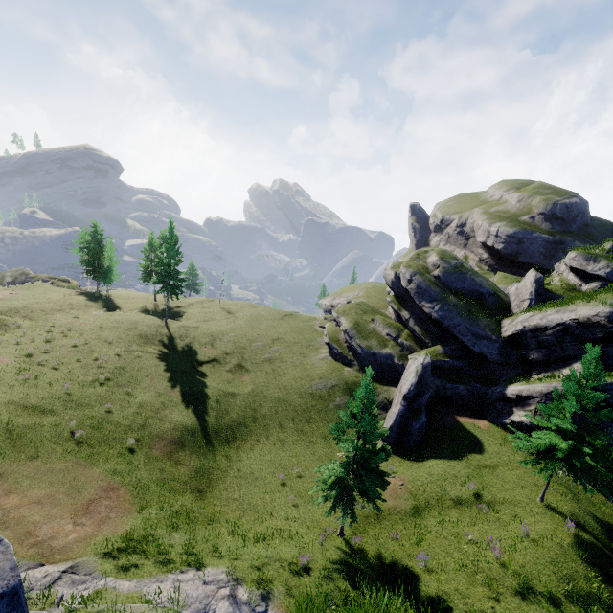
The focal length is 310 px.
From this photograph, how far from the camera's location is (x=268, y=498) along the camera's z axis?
22.6 m

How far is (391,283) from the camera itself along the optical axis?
135ft

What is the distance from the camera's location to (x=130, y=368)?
32.4m

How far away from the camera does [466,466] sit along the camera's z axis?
78.2 ft

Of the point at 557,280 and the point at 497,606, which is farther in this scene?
the point at 557,280

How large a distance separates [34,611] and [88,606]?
1.57 metres

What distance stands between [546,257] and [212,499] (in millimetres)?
54574

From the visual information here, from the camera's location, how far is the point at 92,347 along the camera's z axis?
33.9m

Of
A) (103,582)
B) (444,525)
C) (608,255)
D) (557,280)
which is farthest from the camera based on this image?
(557,280)

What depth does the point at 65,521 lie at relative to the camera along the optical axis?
48.2 ft

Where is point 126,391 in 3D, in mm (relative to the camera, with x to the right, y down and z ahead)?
(-16333, 7709, 27875)

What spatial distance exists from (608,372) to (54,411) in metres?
38.9

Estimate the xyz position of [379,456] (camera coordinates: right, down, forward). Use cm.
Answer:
(381, 780, 1595)

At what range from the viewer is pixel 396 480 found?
2408 cm

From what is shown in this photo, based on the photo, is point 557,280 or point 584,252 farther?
point 557,280

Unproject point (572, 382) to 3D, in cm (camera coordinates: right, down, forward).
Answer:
(1539, 441, 1775)

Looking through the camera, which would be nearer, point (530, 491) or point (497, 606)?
point (497, 606)

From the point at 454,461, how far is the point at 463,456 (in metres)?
1.02

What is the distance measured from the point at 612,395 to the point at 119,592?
29163 millimetres

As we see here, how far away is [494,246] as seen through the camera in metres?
50.2

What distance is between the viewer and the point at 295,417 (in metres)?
32.2

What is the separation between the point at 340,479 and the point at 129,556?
10.1m

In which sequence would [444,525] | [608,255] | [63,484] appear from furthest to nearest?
[608,255] > [444,525] > [63,484]
